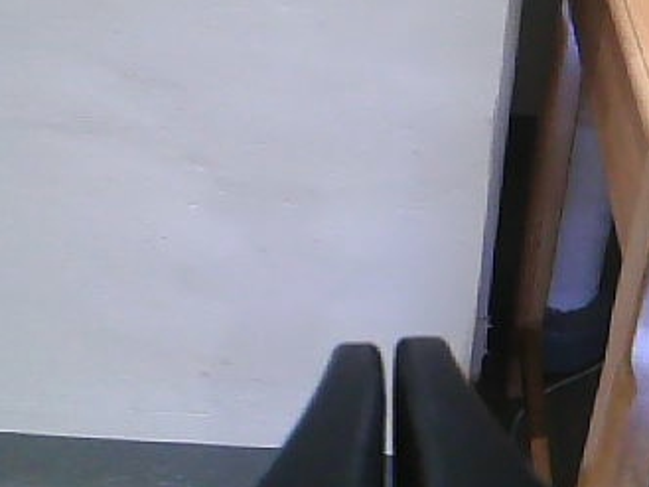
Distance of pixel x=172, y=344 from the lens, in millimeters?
I'd estimate 1033 mm.
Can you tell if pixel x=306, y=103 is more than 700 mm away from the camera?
yes
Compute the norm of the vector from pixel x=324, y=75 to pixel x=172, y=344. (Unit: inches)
Looks like 14.4 in.
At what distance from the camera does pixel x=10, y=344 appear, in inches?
The camera is 41.7 in from pixel x=10, y=344.
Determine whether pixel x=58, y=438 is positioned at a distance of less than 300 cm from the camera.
yes
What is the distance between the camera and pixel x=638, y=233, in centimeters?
Roughly 55.9 cm.
